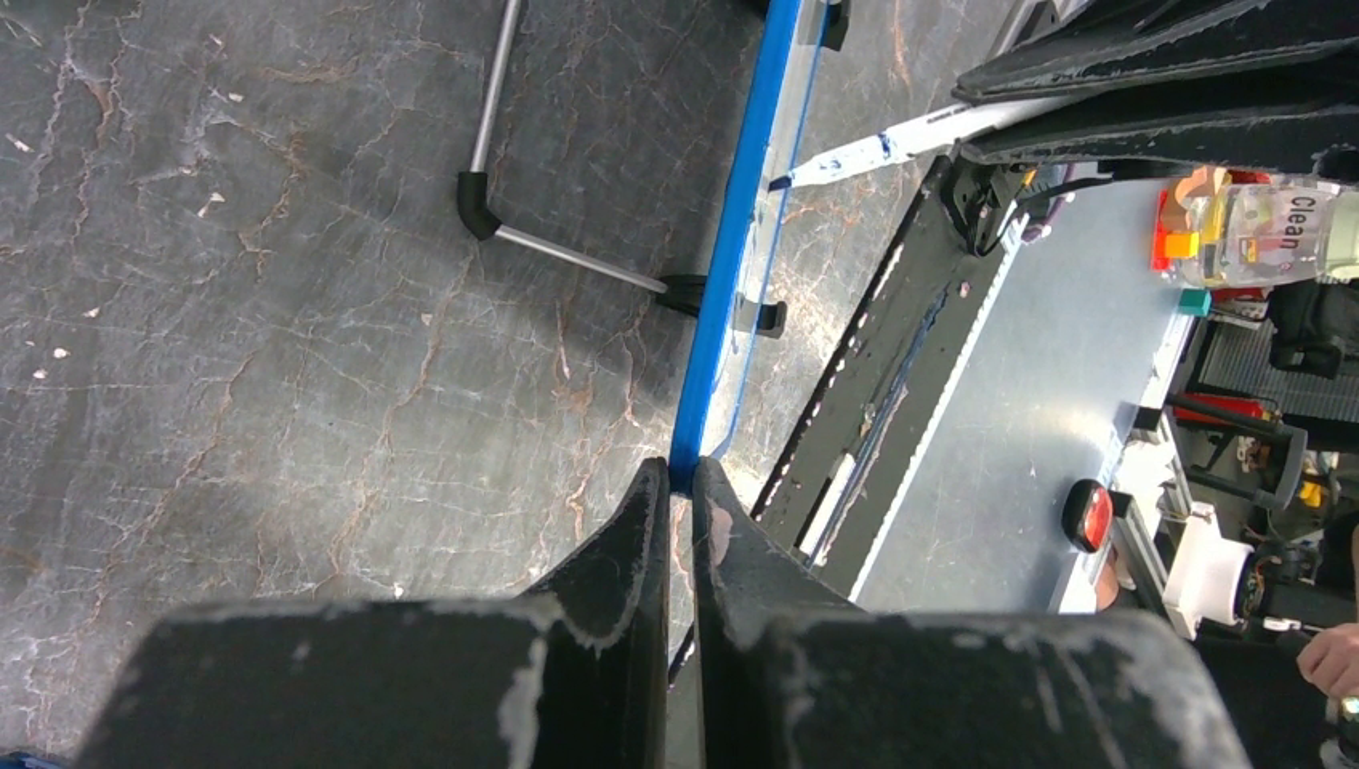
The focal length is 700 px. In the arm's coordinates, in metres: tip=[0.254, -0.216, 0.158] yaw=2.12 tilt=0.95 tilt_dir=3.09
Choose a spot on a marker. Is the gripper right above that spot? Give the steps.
Marker: at (960, 120)
Going straight down, the gripper lands at: (438, 391)
Gap right in the image ≈ 0.083 m
Gap up in the image ≈ 0.083 m
Image right, in the arm's axes = (cos(yaw), sin(yaw)) = (cos(2.12), sin(2.12)) = (-0.522, 0.853)
Image up, in the arm's axes = (-sin(yaw), cos(yaw)) = (-0.853, -0.522)
Move = gap right * image right + gap up * image up = 0.083 * (-0.522, 0.853) + 0.083 * (-0.853, -0.522) = (-0.114, 0.027) m
Target = tip + move = (0.254, -0.216) + (-0.114, 0.027) = (0.140, -0.189) m
Distance to move = sqrt((-0.114)^2 + 0.027^2) = 0.117 m
Lined up (within 0.02 m)? 0.117 >= 0.02, so no
